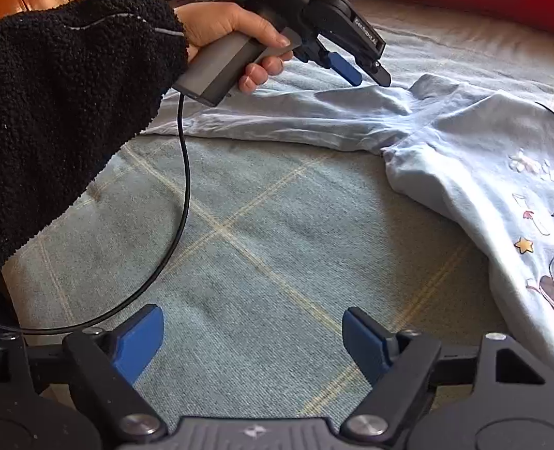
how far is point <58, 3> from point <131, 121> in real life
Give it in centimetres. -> 97.7
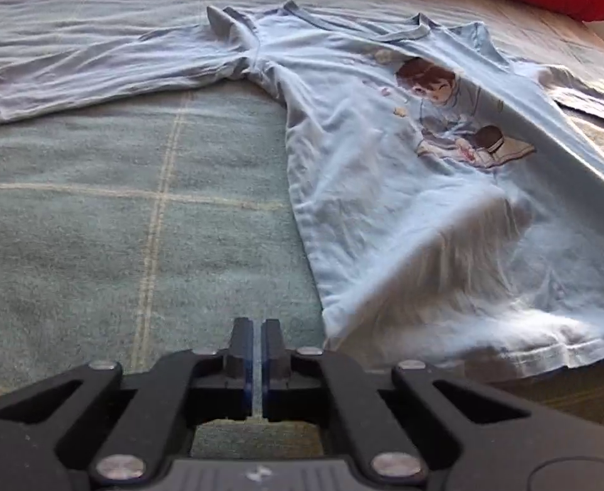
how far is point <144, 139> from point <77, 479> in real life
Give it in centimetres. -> 31.6
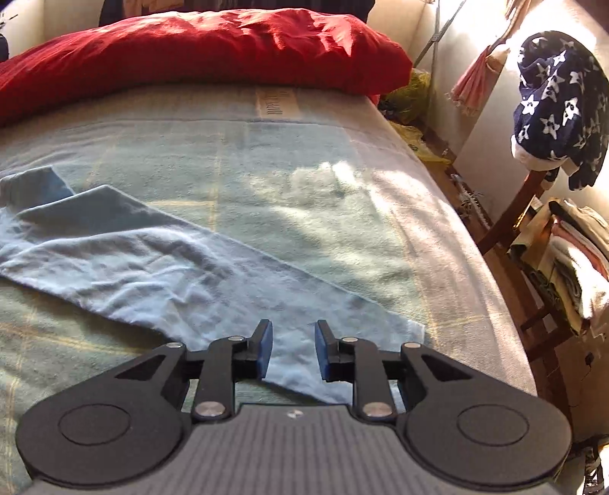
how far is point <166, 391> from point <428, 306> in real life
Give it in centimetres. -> 23.8
